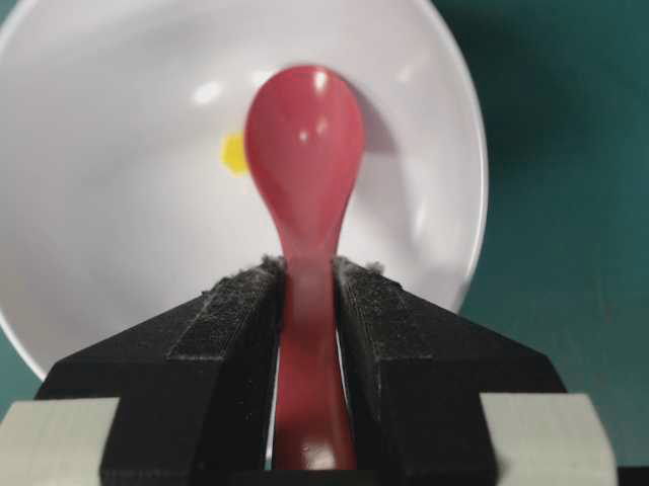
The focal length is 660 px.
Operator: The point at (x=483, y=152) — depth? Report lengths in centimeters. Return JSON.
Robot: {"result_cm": 18.2}
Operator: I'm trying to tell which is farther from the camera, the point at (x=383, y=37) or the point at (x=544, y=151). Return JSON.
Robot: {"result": "point at (x=544, y=151)"}
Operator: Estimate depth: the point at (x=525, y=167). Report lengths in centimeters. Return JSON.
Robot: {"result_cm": 24.5}
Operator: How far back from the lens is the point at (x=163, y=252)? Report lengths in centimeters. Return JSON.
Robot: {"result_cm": 24.9}
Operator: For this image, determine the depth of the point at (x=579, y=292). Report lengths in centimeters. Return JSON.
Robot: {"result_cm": 24.3}
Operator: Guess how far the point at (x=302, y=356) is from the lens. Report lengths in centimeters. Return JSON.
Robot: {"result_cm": 14.9}
